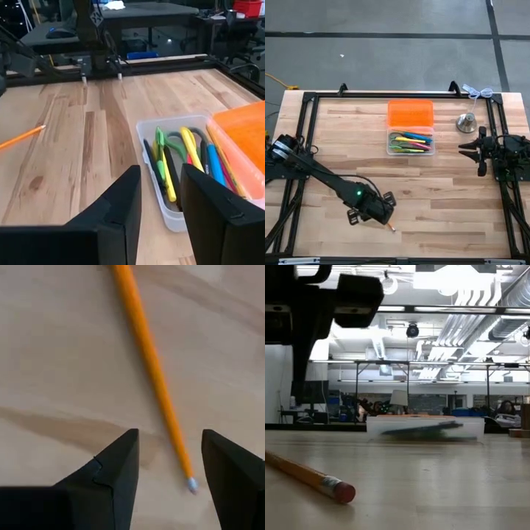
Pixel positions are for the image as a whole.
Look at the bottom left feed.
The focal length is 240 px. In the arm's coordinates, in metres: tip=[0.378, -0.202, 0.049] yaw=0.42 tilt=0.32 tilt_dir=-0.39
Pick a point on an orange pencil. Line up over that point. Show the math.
Orange pencil: pixel (151, 368)
Spot straight below the gripper: (151, 391)
Gap right in the picture: about -0.001 m
Gap up in the picture: about 0.016 m
Picture right, in the arm's axes = (cos(yaw), sin(yaw)) = (cos(0.42), sin(0.42)) = (0.913, 0.408)
Picture up, in the arm's axes = (-sin(yaw), cos(yaw)) = (-0.408, 0.913)
Move = gap right * picture right + gap up * picture up = -0.001 * (0.913, 0.408) + 0.016 * (-0.408, 0.913) = (-0.007, 0.014) m
Target = tip + move = (0.378, -0.202) + (-0.007, 0.014) = (0.371, -0.188) m
Length of the move = sqrt((-0.007)^2 + 0.014^2) = 0.016 m
Lined up before moving (within 0.02 m)? 0.016 < 0.02, so yes
